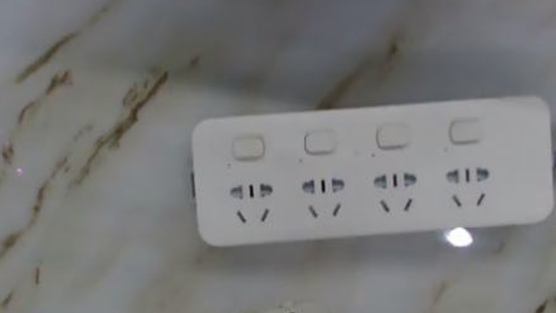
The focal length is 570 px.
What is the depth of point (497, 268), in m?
0.36
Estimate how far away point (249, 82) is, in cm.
35.5
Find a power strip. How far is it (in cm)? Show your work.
Pixel: (435, 166)
Endpoints: (195, 184), (550, 158)
Span in pixels = √((550 − 195)² + (184 − 158)²) = 356 px
True span ≈ 20.6 cm
Depth = focal length × true span / span in pixels = 570 × 20.6 / 356 = 33.0 cm
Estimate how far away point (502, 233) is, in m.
0.36
